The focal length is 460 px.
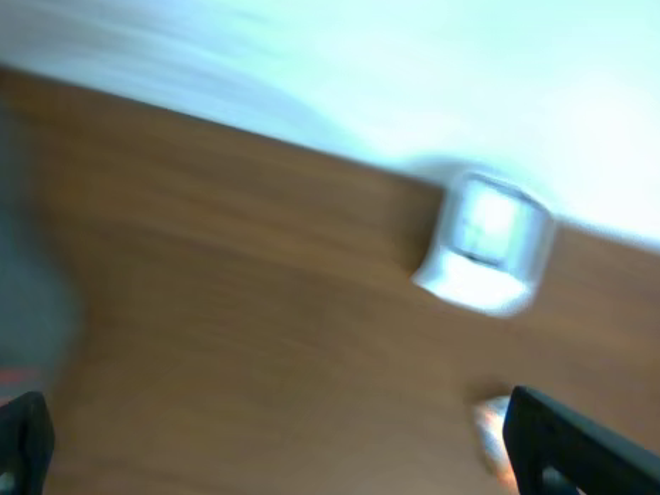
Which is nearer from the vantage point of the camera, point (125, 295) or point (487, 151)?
point (125, 295)

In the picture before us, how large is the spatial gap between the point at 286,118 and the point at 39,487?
492 millimetres

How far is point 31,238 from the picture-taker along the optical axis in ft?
1.516

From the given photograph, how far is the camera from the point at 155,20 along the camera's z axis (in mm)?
438

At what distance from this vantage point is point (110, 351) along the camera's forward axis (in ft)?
1.464

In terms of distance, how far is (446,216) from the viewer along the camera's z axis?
1.745 ft

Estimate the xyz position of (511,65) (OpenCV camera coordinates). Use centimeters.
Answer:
(15.2, -15.3, 40.6)

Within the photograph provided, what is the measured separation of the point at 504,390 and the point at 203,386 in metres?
0.325

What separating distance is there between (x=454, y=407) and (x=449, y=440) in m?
0.034

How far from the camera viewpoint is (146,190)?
51.1 cm

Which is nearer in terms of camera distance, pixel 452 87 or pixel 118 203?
pixel 452 87

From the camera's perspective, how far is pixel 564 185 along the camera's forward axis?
53.9 centimetres

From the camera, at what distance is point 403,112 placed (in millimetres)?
485

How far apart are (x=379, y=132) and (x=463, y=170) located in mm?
111

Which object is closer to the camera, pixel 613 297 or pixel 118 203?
pixel 118 203

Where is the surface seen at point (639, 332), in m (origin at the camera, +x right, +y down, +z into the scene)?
(0.365, 0.101, 0.582)

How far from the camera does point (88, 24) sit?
457 millimetres

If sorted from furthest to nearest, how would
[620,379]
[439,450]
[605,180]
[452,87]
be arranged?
[620,379]
[605,180]
[439,450]
[452,87]

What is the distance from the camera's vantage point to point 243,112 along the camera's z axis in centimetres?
54.1

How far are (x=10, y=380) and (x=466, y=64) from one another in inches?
19.81

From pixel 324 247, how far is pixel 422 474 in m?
0.258

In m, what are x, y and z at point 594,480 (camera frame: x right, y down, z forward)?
(0.040, 0.035, 0.074)

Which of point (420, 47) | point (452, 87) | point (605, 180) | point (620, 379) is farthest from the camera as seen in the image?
point (620, 379)
